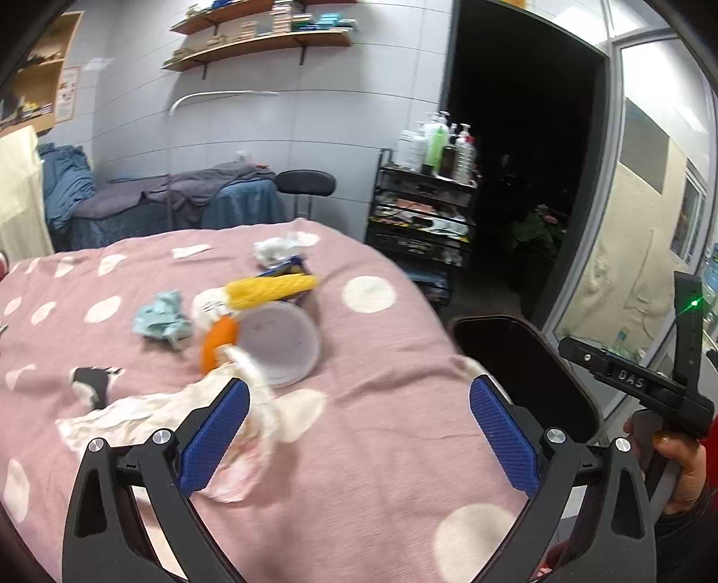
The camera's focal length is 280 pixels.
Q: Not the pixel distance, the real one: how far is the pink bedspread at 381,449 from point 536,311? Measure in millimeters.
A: 1882
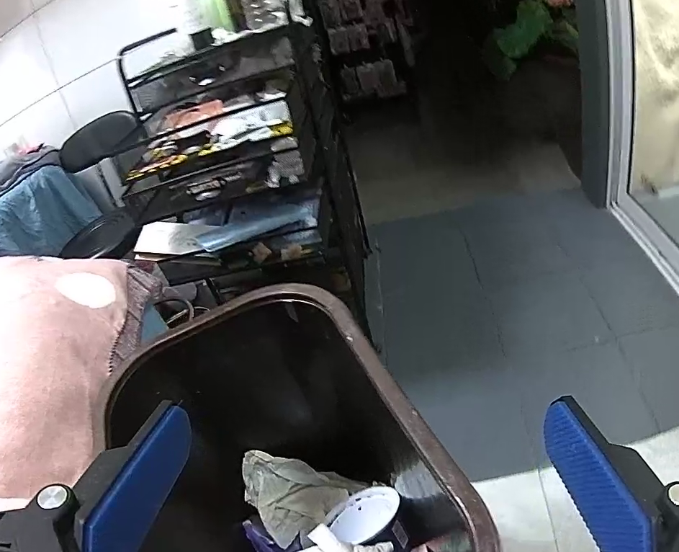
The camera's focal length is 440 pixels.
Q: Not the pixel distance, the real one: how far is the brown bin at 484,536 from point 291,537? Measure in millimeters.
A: 308
